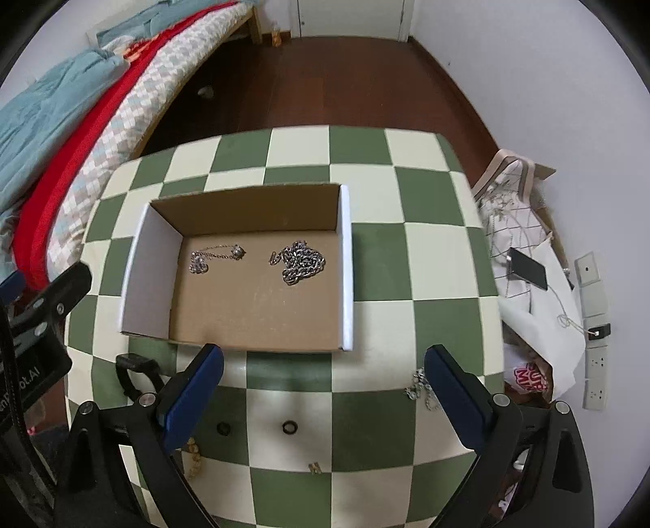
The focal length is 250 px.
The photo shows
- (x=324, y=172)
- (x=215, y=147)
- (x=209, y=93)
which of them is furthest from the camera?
(x=209, y=93)

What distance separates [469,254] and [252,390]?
253 millimetres

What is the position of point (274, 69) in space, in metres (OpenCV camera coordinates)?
(-0.287, -1.219, 1.081)

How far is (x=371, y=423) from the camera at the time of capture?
18.8 cm

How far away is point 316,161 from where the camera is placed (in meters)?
0.272

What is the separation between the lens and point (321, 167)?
0.882ft

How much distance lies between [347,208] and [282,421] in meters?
0.182

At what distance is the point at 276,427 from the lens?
189 millimetres

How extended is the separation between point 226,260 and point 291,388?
136mm

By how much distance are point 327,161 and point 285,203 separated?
11.0 centimetres

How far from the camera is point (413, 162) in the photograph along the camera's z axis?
0.271 meters

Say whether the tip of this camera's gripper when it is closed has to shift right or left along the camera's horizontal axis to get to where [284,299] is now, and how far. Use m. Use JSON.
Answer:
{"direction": "left", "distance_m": 0.036}

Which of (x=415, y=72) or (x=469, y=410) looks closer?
(x=469, y=410)

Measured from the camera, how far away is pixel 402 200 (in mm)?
253

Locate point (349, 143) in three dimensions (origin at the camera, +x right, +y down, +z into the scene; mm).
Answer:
(32, -166, 281)

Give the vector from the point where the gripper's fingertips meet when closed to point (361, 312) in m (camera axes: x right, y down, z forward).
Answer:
(0.033, -0.004, 0.090)

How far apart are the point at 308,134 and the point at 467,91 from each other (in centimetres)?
121.1

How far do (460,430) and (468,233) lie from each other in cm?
23.0

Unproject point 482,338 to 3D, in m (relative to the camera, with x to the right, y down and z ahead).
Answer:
(0.158, 0.062, 0.207)

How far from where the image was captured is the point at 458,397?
0.242ft

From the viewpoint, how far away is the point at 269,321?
0.217m

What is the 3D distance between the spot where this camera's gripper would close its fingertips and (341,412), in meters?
0.103

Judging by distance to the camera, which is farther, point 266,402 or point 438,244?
point 438,244

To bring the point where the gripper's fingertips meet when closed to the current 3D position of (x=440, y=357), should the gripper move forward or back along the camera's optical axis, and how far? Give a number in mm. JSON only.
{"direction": "back", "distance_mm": 36}

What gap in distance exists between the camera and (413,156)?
0.899 feet

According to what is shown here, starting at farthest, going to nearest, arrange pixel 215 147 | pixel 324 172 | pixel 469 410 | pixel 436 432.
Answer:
pixel 215 147 → pixel 324 172 → pixel 436 432 → pixel 469 410

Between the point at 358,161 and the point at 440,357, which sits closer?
the point at 440,357
